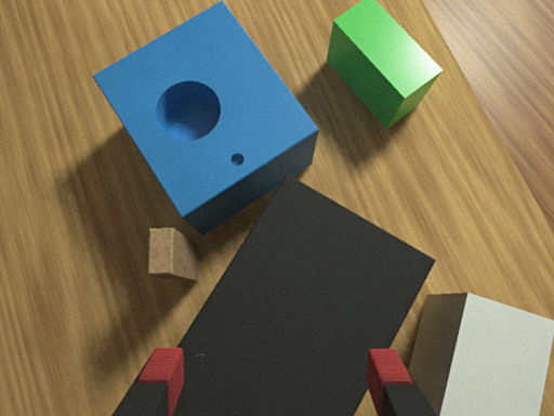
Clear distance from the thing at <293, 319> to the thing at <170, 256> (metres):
0.018
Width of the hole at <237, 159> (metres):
0.006
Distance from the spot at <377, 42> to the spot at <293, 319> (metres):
0.140
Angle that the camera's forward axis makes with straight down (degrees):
13
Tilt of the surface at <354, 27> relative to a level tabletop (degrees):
0
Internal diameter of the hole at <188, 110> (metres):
0.029
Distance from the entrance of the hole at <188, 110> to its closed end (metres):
0.018
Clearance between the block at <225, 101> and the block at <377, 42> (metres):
0.044
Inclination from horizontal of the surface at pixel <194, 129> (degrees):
0
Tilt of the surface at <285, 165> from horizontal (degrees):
90
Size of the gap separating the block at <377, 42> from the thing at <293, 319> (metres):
0.068
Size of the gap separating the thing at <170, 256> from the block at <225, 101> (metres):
0.005
